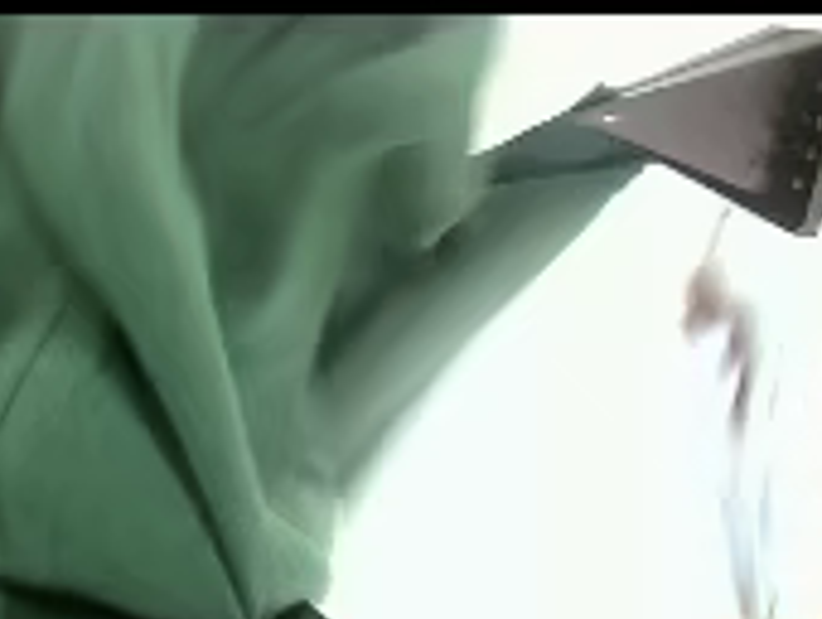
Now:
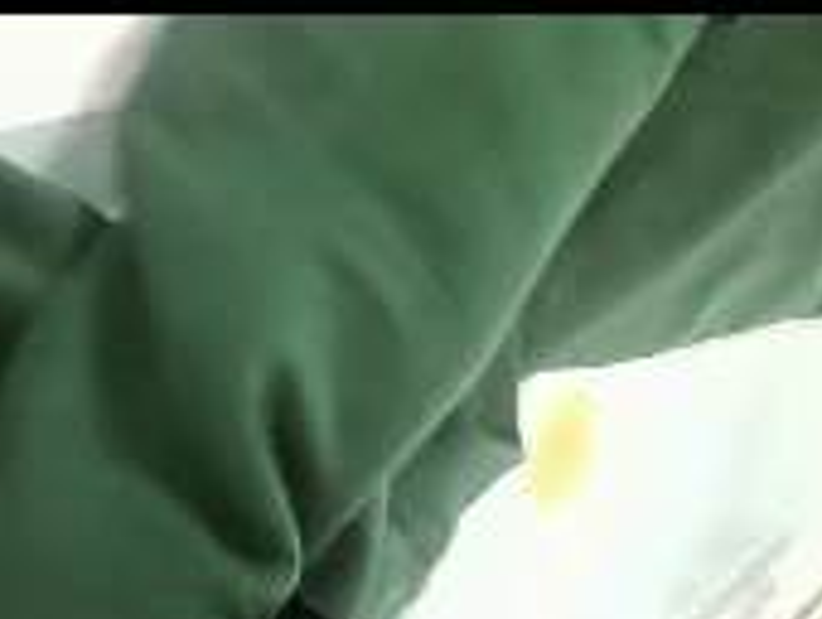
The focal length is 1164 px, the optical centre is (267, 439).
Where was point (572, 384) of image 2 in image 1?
hidden
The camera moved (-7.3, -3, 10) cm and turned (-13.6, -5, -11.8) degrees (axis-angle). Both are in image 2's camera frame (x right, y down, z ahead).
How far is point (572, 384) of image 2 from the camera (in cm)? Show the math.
Same point in image 1: hidden, so can't triangulate
Depth by eye ≈ 35.9 cm
